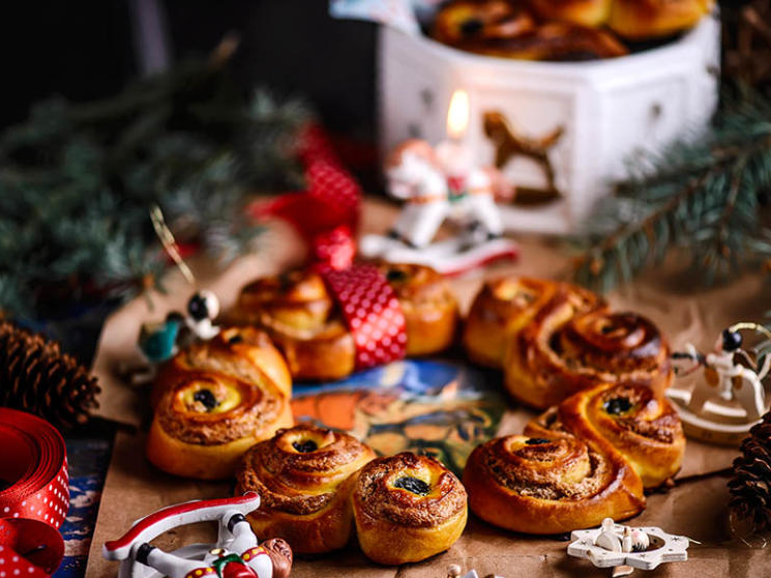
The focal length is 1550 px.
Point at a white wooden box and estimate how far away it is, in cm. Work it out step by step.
Position in the image: (552, 104)
Opposite edges: (378, 104), (713, 110)
Apparent span = sqrt((713 - 378)^2 + (110 - 104)^2) = 335 px
Real span: about 20.4 cm
Depth = focal length * real span / apparent span = 1550 * 20.4 / 335 = 94.4 cm
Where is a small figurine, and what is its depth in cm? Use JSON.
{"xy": [198, 567], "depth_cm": 67.0}
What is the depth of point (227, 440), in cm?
74.9
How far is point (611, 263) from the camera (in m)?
0.899
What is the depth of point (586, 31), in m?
0.940
